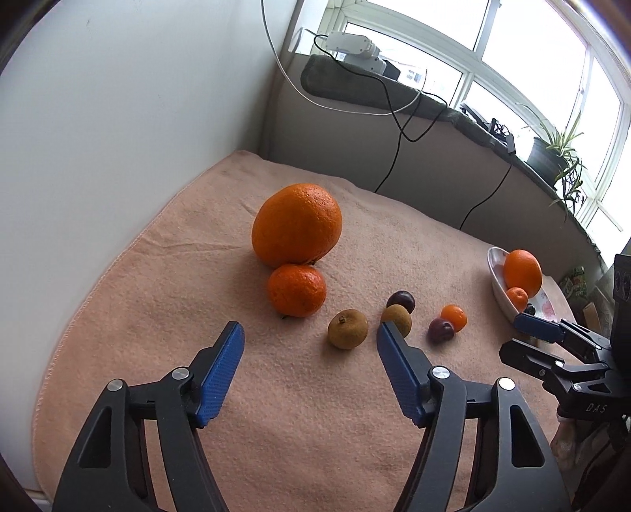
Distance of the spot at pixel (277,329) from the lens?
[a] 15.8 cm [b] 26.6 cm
[a]
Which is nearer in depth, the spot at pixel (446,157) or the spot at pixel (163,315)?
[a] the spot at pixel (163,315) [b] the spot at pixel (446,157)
[a]
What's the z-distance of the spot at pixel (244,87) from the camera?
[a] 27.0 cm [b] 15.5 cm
[a]
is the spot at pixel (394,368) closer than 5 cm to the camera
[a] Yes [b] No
[b]
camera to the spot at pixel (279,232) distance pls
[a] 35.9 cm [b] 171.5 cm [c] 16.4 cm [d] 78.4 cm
[c]
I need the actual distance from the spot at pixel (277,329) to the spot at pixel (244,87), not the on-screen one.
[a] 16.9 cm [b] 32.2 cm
[b]
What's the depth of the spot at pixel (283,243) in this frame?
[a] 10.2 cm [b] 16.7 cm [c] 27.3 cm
[b]
